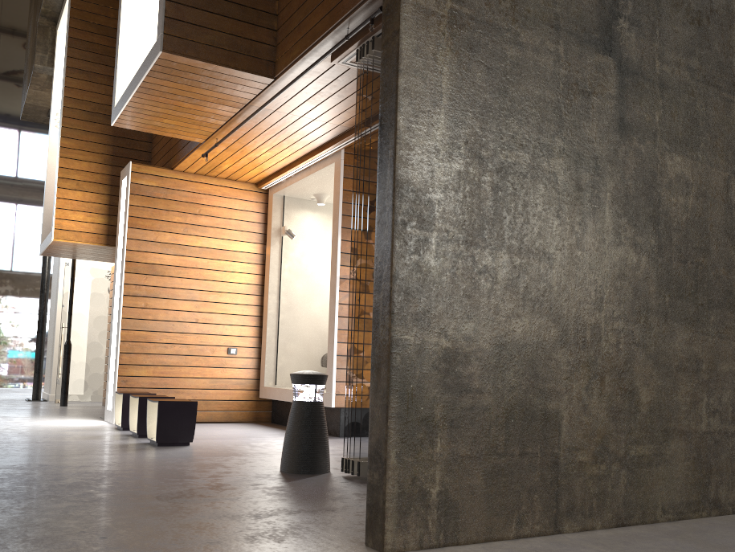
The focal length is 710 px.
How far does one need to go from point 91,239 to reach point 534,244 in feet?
24.4

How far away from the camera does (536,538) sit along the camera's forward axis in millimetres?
3087

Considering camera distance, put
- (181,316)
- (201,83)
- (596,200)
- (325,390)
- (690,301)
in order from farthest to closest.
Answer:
(181,316)
(325,390)
(201,83)
(690,301)
(596,200)

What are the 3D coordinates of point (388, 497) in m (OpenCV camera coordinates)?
(0.08, 0.87, 2.76)

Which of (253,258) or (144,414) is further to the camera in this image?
(253,258)

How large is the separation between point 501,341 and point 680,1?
2.29 metres

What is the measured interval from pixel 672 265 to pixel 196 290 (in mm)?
6216

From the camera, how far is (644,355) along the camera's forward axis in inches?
141

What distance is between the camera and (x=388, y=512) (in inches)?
108

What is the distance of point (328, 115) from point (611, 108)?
139 inches

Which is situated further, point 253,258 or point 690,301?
point 253,258

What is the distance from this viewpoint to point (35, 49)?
10.8m

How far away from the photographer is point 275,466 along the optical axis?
5077mm

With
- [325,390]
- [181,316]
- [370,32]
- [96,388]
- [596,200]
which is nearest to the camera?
[596,200]

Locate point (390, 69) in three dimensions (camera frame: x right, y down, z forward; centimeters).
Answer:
(10, -87, 304)

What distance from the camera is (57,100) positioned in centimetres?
1064

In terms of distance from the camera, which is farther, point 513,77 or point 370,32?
point 370,32

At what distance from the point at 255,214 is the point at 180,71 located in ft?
11.5

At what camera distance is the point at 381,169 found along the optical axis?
3.03 metres

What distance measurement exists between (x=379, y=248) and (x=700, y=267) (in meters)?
1.95

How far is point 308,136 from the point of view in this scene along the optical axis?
730 cm

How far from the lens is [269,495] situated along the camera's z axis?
3914mm

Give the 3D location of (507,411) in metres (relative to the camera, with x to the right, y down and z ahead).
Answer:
(0.61, 0.60, 3.10)
